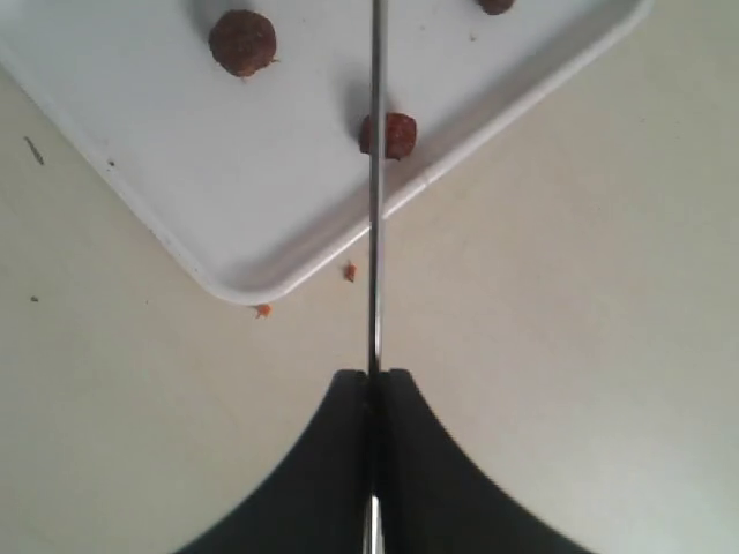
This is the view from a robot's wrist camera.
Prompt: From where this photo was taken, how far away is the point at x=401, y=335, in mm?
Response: Approximately 296 mm.

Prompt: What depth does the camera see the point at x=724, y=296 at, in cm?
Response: Approximately 31.0 cm.

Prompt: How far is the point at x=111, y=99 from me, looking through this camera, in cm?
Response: Approximately 25.7 cm.

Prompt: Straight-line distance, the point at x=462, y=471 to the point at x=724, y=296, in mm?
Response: Approximately 293 mm.

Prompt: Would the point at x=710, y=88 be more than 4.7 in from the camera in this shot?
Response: Yes.

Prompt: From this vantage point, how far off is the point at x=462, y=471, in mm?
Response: Approximately 79 mm.

